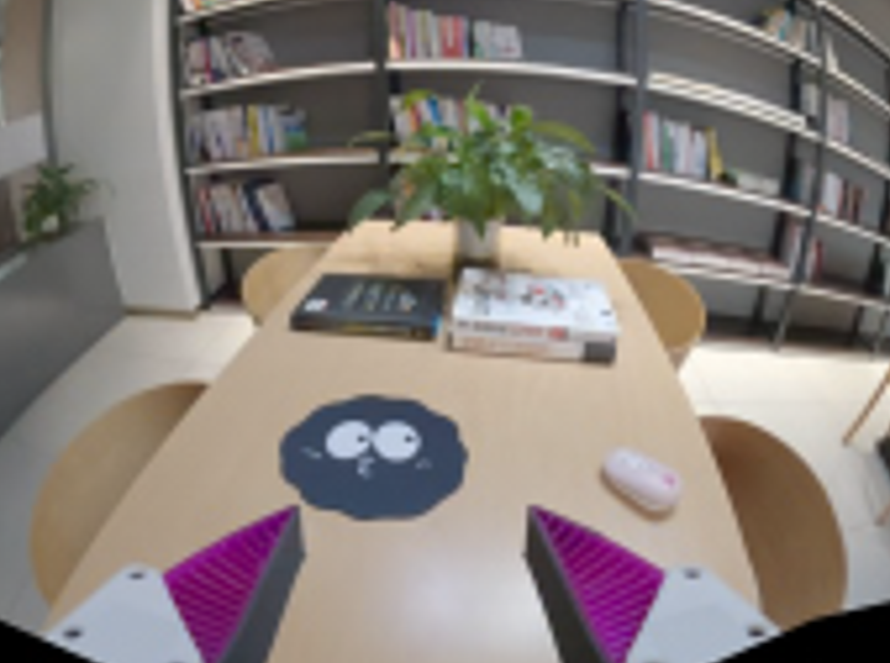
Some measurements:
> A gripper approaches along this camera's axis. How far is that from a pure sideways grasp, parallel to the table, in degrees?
30°
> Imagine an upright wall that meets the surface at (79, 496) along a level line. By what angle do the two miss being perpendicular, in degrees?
64°
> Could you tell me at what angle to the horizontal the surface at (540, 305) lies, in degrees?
1°
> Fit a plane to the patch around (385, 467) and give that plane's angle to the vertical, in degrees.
89°
